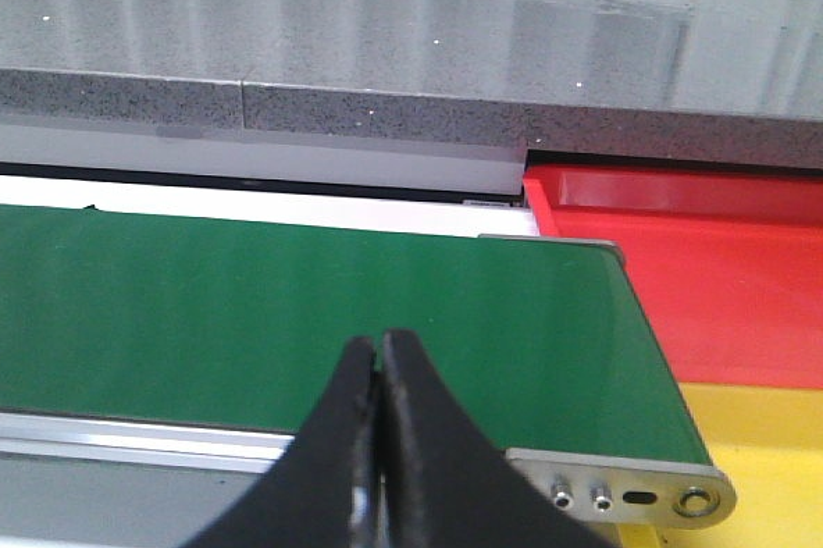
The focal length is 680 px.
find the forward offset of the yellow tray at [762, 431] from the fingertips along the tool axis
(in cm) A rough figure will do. 18
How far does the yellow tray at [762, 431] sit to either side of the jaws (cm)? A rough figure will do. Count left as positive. -18
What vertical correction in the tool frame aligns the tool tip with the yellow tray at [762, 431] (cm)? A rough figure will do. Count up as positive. -15
